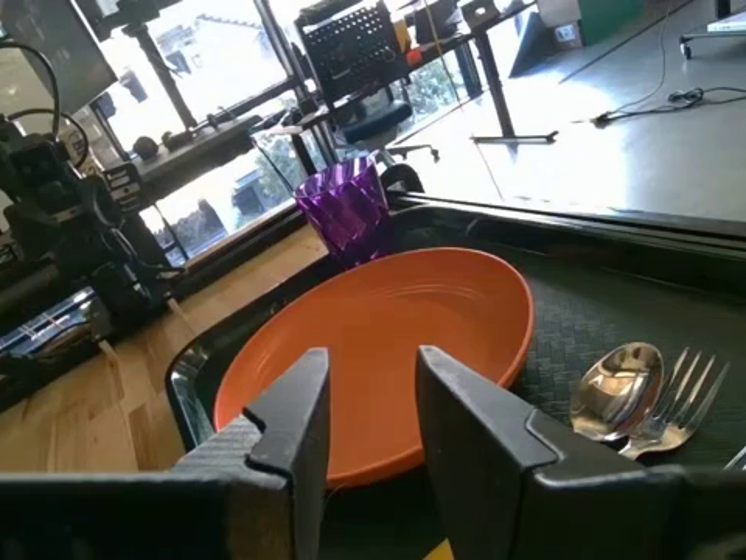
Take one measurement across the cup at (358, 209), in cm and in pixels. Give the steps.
Actual size ≈ 7.7 cm
Edge pixels: (316, 229), (384, 198)
Apparent size = √((384 - 316)² + (229 - 198)²) = 75 px
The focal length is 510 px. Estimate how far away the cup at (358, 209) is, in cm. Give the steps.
Depth = focal length × actual size / apparent size = 510 × 7.7 / 75 = 52.4 cm
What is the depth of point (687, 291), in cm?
33.0
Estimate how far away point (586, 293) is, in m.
0.372
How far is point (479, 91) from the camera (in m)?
3.590
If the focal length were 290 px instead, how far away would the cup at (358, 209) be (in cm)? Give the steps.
Depth = focal length × actual size / apparent size = 290 × 7.7 / 75 = 29.8 cm
